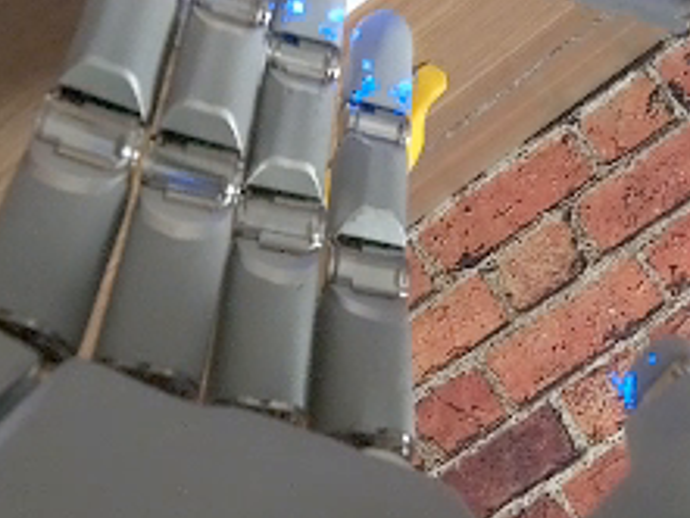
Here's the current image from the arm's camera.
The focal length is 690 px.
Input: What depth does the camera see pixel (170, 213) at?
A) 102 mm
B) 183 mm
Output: A) 102 mm
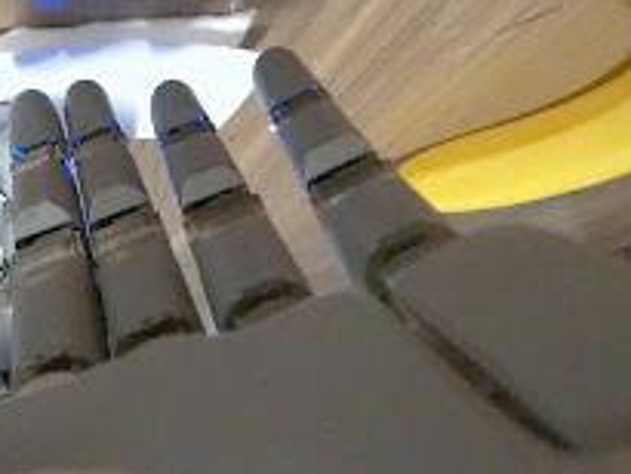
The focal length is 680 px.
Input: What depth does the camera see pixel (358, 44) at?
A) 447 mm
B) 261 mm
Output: B) 261 mm
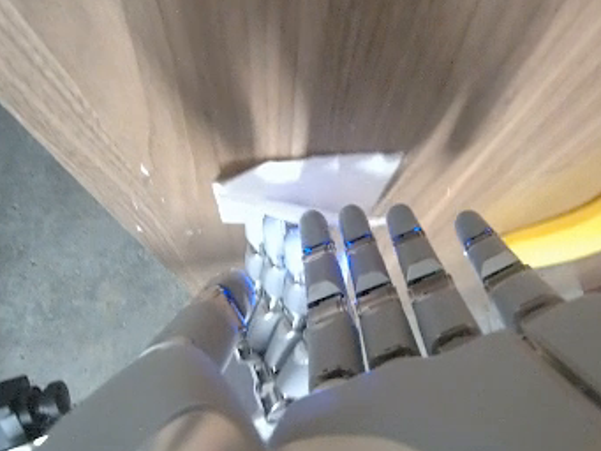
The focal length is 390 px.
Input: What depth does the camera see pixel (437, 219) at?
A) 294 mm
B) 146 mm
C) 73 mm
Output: A) 294 mm
